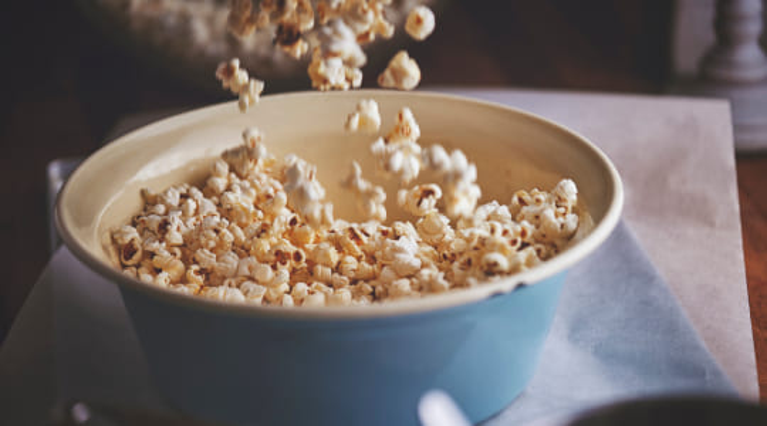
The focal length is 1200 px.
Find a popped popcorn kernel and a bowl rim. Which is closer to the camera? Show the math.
Popped popcorn kernel: pixel (240, 83), depth ~ 71.0 cm
Bowl rim: pixel (352, 311), depth ~ 58.2 cm
Comparison: 58.2 < 71.0
Closer: bowl rim
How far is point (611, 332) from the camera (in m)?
0.75
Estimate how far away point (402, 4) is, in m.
0.99
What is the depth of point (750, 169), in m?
1.01
